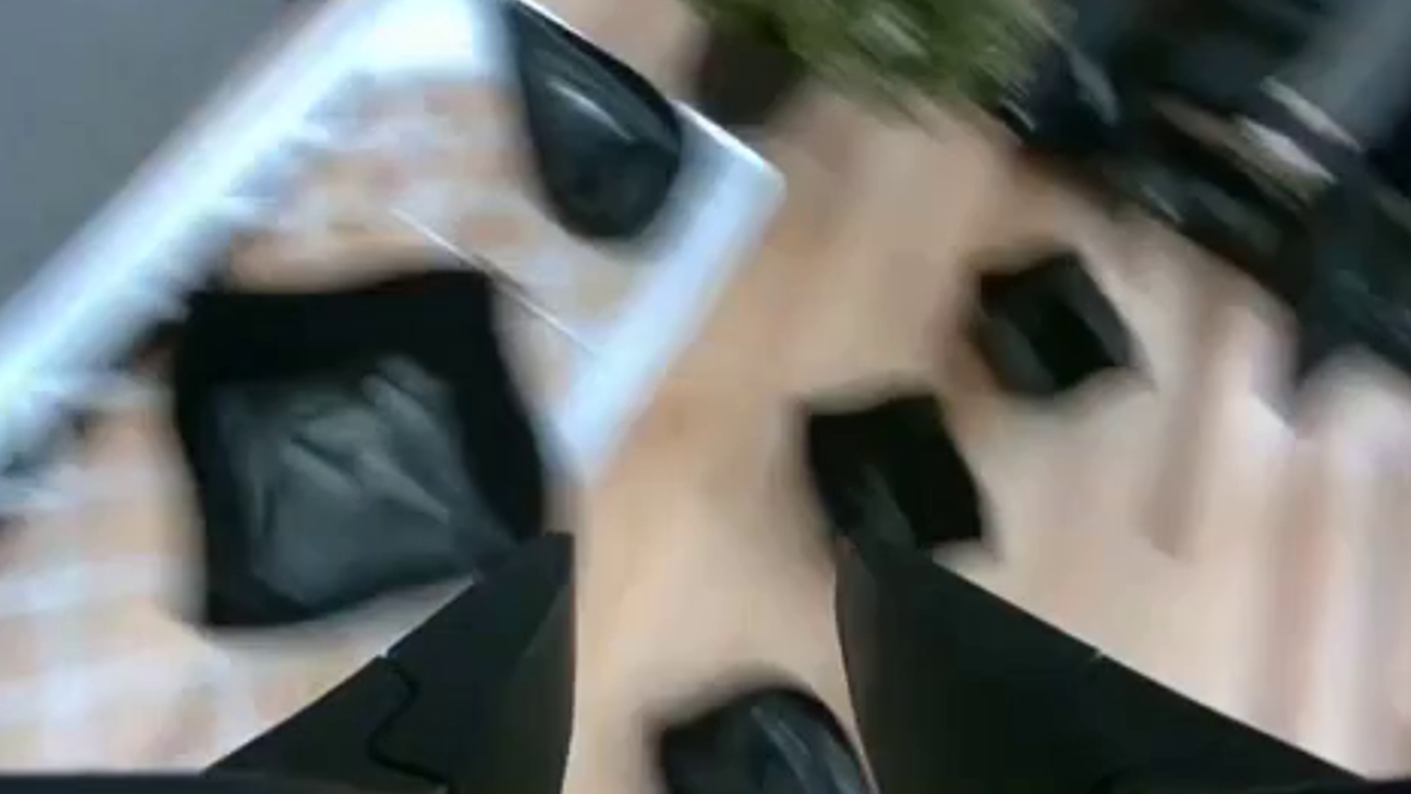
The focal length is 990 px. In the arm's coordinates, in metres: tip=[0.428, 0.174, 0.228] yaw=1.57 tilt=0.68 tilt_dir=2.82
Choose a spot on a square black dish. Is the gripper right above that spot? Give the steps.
Square black dish: pixel (352, 413)
Where the gripper would land: (465, 671)
Error right in the picture ≈ -0.046 m
Error up in the picture ≈ 0.057 m
Picture right, in the arm's axes = (cos(yaw), sin(yaw)) = (cos(1.57), sin(1.57)) = (0.001, 1.000)
Picture up, in the arm's axes = (-sin(yaw), cos(yaw)) = (-1.000, 0.001)
Move = error right · picture right + error up · picture up = -0.046 · (0.001, 1.000) + 0.057 · (-1.000, 0.001) = (-0.057, -0.046) m
New position = tip + move = (0.428, 0.174) + (-0.057, -0.046) = (0.371, 0.128) m
Length of the move = √((-0.057)² + (-0.046)²) = 0.073 m
Lined up (within 0.02 m)? 0.073 ≥ 0.02, so no
